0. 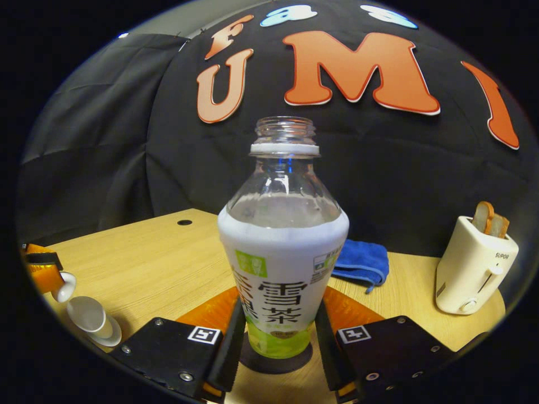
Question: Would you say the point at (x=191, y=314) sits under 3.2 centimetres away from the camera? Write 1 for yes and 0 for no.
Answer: 0

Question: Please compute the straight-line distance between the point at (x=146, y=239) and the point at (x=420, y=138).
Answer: Straight line: 69.3 centimetres.

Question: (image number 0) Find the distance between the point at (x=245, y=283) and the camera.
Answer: Around 6.8 centimetres.

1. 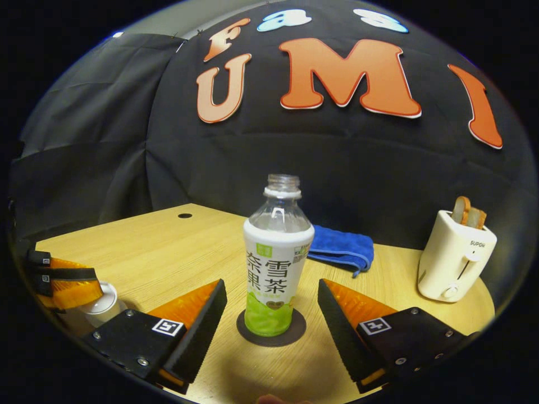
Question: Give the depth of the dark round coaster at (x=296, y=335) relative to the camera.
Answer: 16.1 centimetres, roughly.

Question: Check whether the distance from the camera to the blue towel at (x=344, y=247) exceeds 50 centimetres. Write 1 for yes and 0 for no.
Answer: 0

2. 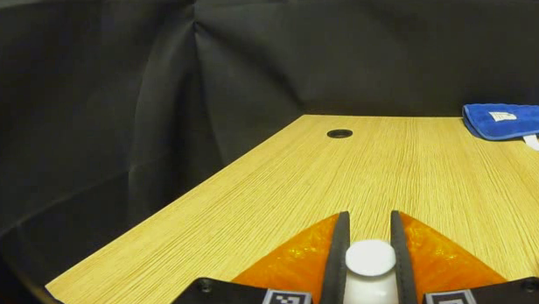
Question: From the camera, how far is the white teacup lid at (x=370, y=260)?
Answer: Estimated at 10.7 centimetres.

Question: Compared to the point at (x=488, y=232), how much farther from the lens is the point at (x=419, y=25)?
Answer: Looks like 27.0 centimetres.

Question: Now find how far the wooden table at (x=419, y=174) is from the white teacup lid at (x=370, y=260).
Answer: They're about 33.5 centimetres apart.

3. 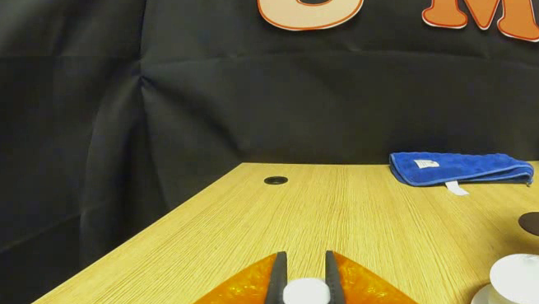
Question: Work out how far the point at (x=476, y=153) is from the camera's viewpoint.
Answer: It's about 56.2 centimetres away.

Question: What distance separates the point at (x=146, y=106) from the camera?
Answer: Estimated at 67.9 centimetres.

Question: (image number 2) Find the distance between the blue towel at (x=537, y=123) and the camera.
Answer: It's 37.4 centimetres away.

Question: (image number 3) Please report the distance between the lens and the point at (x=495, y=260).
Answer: The camera is 21.4 centimetres from the point at (x=495, y=260).

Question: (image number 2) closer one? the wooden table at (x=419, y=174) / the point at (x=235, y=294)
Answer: The point at (x=235, y=294) is closer to the camera.

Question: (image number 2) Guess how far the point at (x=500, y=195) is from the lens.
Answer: Around 27.2 centimetres.

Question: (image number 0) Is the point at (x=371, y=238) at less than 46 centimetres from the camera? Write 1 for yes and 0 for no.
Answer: 1

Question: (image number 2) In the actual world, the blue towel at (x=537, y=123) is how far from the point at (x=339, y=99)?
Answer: Estimated: 49.2 centimetres.

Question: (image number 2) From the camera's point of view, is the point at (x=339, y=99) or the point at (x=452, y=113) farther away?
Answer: It would be the point at (x=339, y=99).

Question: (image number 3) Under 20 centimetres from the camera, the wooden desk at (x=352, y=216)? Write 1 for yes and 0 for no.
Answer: 0

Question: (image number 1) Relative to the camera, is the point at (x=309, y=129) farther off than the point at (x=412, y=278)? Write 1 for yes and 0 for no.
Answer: 1

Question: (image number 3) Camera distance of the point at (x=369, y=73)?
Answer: The point at (x=369, y=73) sits about 59.2 centimetres away.

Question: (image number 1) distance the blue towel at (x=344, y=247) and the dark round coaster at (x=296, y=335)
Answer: It comes to 23.6 centimetres.

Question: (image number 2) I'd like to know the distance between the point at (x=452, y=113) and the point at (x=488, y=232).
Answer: 46.8 centimetres

